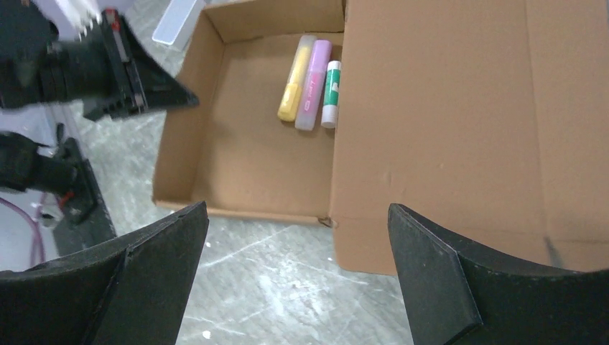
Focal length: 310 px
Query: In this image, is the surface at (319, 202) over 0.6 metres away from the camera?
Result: No
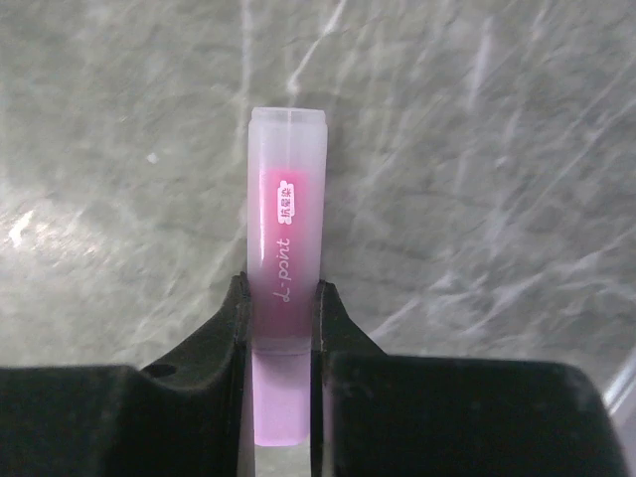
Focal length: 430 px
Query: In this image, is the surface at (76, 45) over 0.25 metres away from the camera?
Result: No
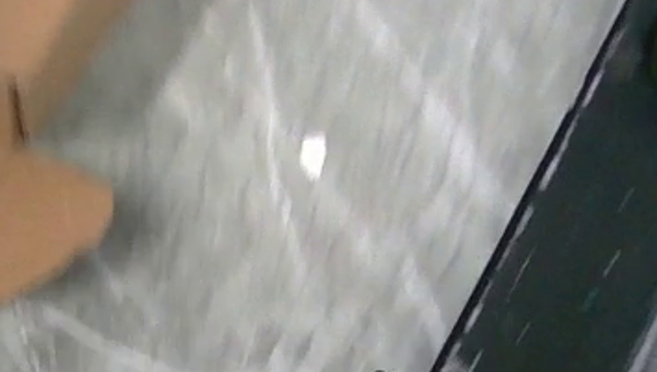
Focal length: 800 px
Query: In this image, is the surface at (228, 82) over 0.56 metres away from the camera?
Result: No
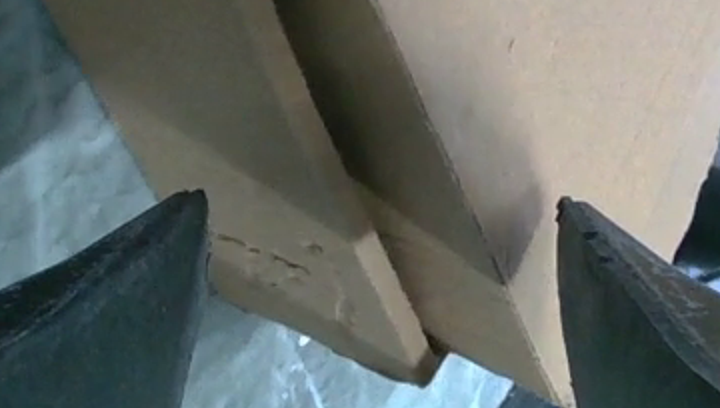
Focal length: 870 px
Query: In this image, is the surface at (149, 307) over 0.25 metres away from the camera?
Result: No
